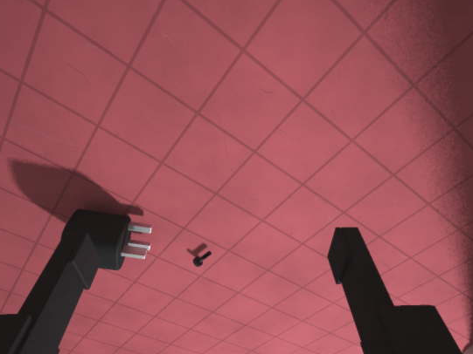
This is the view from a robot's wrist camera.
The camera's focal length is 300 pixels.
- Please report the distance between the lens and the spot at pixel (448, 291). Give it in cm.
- Roughly 31.2 cm.
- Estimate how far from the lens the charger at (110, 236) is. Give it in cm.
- About 21.9 cm from the camera.
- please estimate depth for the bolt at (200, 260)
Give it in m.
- 0.271 m.
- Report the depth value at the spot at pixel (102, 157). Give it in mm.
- Roughly 214 mm.
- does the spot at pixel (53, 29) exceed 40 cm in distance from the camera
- No
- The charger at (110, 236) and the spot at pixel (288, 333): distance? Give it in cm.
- It comes to 26.3 cm.
